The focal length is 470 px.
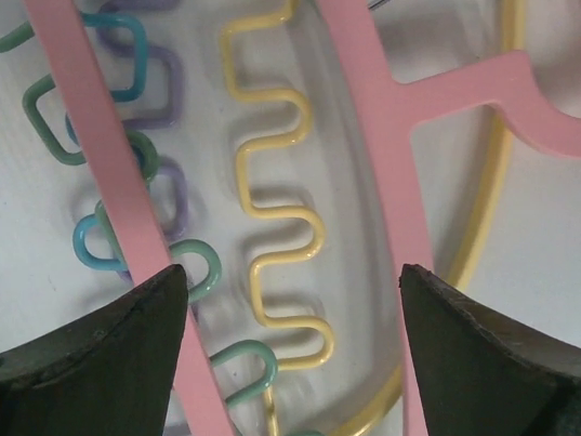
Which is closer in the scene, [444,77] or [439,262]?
[444,77]

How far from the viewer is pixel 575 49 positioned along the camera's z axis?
19.3 centimetres

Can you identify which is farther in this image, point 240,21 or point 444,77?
point 240,21

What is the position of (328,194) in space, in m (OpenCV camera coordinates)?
(0.016, -0.010, 0.199)

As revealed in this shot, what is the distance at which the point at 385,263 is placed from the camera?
0.668ft

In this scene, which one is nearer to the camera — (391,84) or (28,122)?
(391,84)

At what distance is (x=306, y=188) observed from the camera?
19.9cm

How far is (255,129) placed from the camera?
0.642 feet

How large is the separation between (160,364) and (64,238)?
0.10 m

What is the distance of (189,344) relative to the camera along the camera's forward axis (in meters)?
0.18

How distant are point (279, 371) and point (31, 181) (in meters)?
0.14

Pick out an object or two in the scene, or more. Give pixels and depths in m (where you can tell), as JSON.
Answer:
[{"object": "yellow wavy bar", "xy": [272, 142], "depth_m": 0.193}, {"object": "pink hanger", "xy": [97, 155]}]

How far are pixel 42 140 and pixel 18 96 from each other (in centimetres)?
2.7

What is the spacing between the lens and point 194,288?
19.9cm

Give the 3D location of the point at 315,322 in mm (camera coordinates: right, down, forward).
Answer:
(11, 45, 200)

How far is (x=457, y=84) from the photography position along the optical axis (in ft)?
0.54

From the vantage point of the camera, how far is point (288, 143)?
0.635 feet

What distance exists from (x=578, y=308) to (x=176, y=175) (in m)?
0.19
